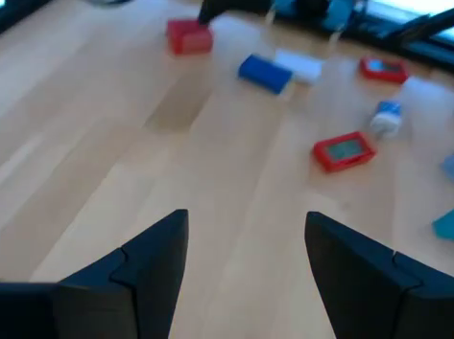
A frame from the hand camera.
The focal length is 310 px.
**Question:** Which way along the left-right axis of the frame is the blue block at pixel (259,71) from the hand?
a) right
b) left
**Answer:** a

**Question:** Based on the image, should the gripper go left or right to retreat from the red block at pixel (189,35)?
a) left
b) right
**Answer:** b

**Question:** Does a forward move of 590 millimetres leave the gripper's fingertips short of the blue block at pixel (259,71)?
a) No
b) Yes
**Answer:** a

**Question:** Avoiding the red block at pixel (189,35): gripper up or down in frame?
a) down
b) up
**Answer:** a

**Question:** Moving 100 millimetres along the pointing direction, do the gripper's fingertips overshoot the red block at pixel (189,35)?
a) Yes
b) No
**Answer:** b

